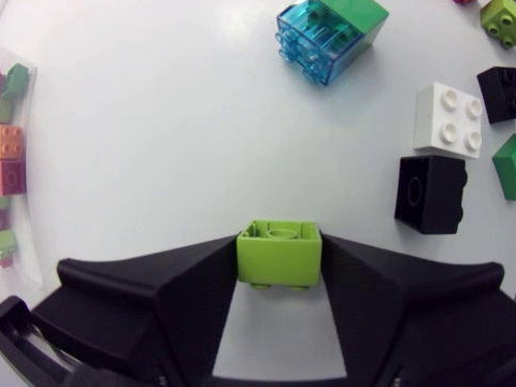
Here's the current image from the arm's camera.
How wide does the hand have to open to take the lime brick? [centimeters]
3.1 cm.
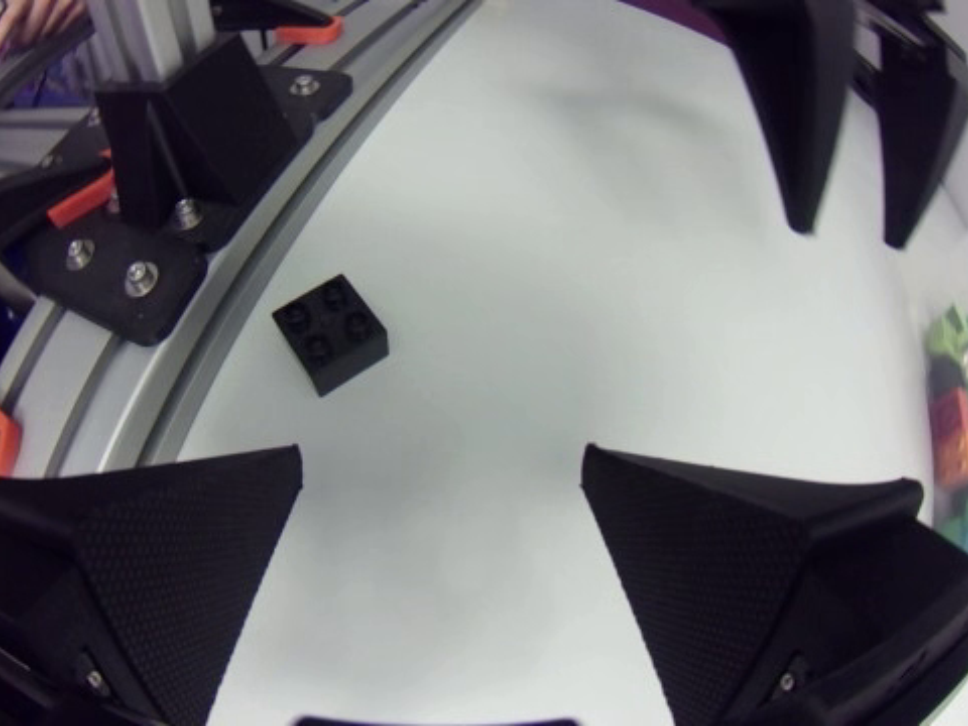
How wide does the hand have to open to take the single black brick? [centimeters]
3.1 cm.
